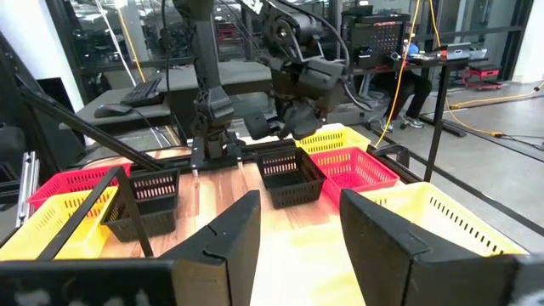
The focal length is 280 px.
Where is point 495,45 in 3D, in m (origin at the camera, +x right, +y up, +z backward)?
(3.117, 1.545, -3.938)

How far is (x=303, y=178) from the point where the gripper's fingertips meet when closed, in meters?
0.482

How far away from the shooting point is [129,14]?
3070 millimetres

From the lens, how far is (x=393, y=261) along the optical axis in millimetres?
67

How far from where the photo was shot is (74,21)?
3.001 m

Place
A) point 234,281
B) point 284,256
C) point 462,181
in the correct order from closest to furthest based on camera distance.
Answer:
point 234,281
point 284,256
point 462,181

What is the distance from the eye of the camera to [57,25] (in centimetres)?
283.6

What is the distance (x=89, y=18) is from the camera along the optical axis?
9.914 feet

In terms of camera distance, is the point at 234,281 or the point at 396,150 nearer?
the point at 234,281

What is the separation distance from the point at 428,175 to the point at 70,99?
3.532 meters

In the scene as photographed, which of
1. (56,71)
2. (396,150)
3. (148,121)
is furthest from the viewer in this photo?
(56,71)

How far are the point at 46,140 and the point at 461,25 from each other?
15.061 feet

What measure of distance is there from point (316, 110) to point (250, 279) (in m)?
0.461

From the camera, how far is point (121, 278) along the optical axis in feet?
0.116

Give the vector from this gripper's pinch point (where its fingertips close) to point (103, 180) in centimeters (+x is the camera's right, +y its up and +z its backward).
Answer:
(-18.3, -0.9, -16.2)

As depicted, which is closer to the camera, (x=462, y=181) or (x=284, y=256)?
(x=284, y=256)

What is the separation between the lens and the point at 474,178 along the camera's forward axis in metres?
2.214

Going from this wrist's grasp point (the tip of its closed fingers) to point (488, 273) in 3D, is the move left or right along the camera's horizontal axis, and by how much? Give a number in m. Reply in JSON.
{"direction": "right", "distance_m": 0.021}

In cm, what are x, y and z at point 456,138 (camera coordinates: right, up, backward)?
(188.9, 14.8, -292.2)

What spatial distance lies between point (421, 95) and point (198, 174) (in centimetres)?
288.8

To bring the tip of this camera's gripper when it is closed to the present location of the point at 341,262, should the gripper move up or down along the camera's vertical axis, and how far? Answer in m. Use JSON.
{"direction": "down", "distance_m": 0.114}

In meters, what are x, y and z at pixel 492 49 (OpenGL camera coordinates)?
(3.095, 1.491, -3.957)

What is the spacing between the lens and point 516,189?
2.034 metres

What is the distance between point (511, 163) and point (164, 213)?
2.930 m

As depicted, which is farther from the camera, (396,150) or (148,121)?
(148,121)

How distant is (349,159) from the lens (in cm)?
61.0

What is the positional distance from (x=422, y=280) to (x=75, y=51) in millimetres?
3985
